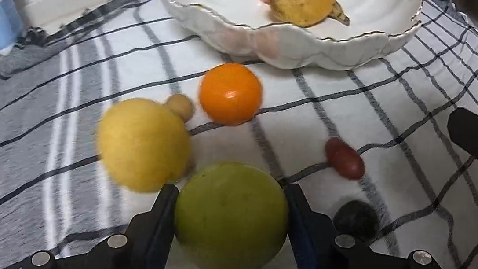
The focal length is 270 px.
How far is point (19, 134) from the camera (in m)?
0.195
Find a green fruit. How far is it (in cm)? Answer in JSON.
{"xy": [229, 210], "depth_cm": 8.8}
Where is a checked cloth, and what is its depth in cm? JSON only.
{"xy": [36, 186], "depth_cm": 16.3}
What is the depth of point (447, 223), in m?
0.135
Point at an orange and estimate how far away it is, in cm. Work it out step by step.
Position in the image: (229, 91)
Opposite edges: (199, 92), (261, 96)
Apparent size = sqrt((261 - 199)^2 + (96 - 92)^2) = 62 px
Physical size ≈ 4.3 cm
Distance = focal length * physical size / apparent size = 270 * 4.3 / 62 = 18.7 cm
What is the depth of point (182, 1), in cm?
26.8
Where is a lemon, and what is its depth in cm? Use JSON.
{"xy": [144, 147], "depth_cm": 13.3}
